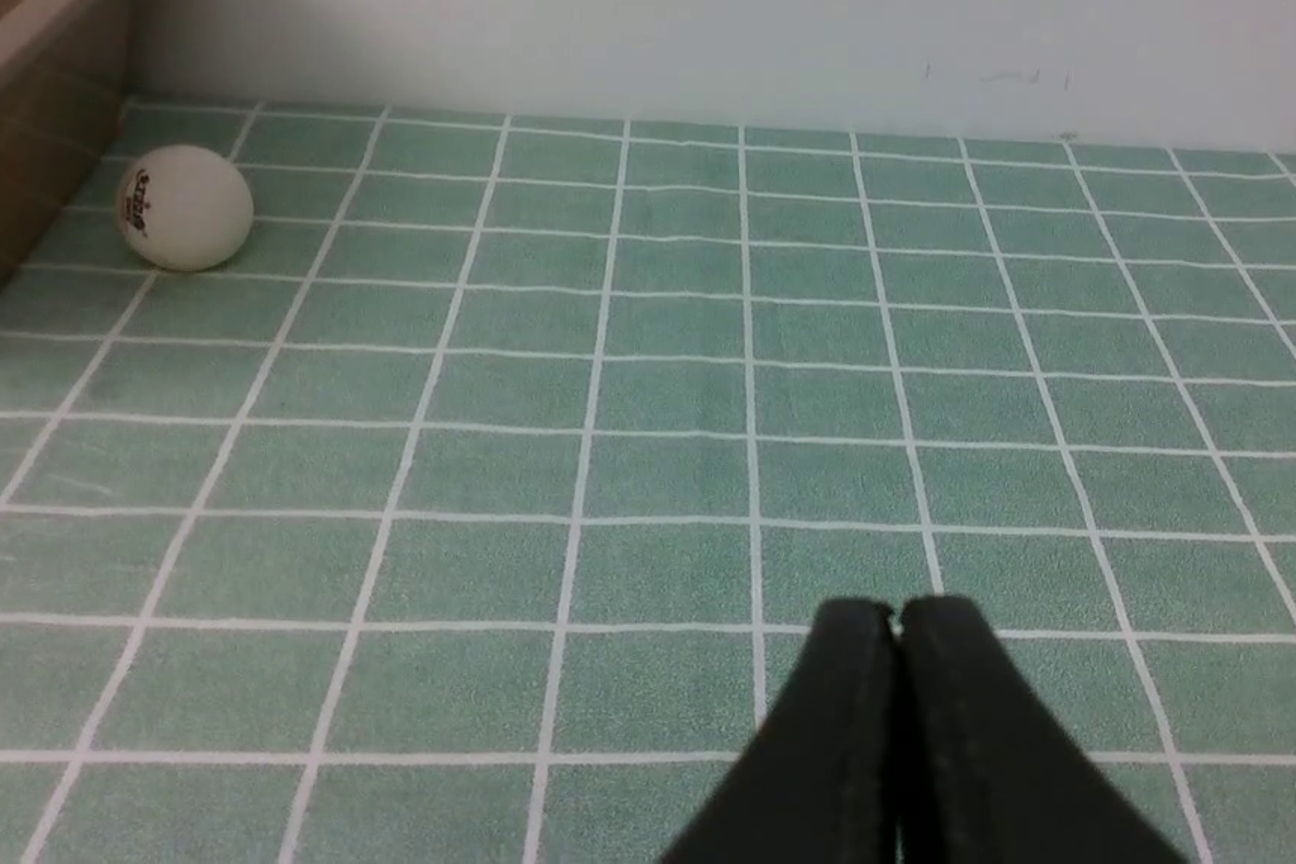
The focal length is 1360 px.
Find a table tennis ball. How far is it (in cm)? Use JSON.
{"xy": [184, 203], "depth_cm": 43.3}
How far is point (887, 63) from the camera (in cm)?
58.7
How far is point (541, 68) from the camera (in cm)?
57.2
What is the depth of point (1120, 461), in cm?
41.9
